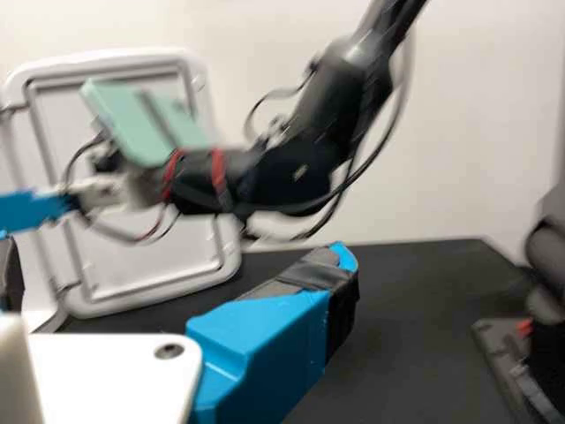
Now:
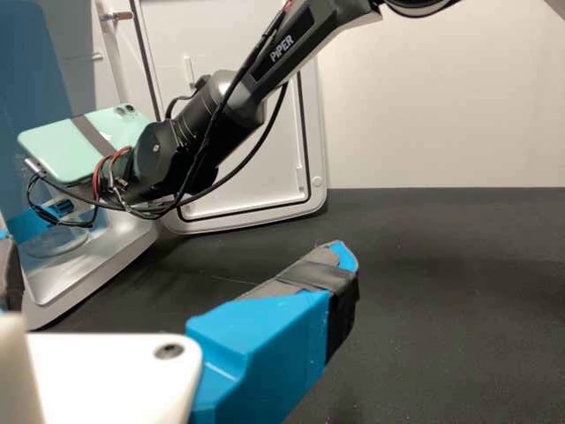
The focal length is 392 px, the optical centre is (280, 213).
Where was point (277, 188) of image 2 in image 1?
[189, 260]
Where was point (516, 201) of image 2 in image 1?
[409, 257]
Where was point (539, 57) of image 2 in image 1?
[414, 130]
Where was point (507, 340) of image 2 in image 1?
[379, 408]
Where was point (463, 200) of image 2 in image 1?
[365, 259]
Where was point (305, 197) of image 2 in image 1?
[219, 265]
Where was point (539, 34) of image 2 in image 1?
[411, 110]
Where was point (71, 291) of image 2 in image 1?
out of view
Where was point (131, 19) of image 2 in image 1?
[26, 111]
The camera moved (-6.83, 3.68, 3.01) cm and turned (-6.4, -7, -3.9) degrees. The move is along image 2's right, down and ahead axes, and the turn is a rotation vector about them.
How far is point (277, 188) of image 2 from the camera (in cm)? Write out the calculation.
Match in image 1: (189, 260)
Lens distortion: small
Without the rotation = (189, 260) rotated by (6.4, 7, 3.9) degrees = (237, 211)
Shift in x = 237 - 277 = -40 px
Pixels from centre = 237 - 280 = -43 px
Depth = (focal length × move right - pixels from centre × move ahead) / shift = (392 × (-6.83) - (-43) × 3.01) / (-40) = (-2677.36 - (-129.43)) / (-40) = -2547.93 / (-40) = 63.7 cm
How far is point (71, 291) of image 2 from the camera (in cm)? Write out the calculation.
Match in image 1: out of view, so can't triangulate
Estimated depth ≈ 46.4 cm
